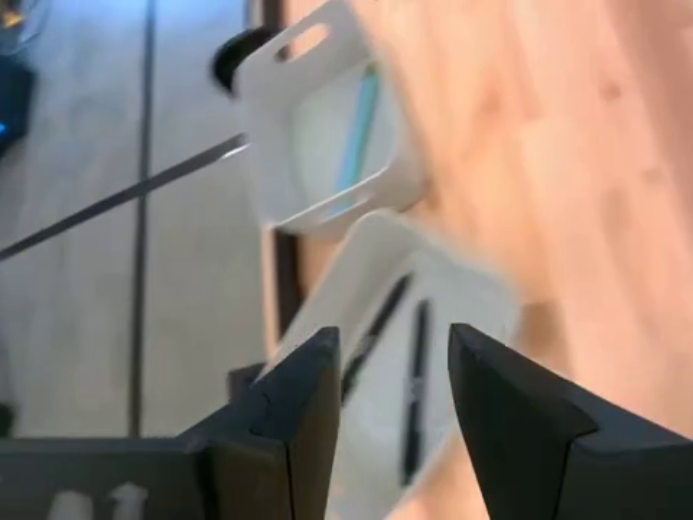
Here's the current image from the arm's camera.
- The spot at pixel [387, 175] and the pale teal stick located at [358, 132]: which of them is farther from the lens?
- the pale teal stick located at [358, 132]
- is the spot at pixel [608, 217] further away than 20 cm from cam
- yes
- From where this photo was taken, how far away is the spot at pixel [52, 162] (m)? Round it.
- 2.40 m
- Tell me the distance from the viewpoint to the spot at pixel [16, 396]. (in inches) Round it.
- 82 in
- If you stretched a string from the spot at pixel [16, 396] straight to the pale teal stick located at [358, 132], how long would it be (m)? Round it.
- 2.32 m
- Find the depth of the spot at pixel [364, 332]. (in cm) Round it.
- 40 cm
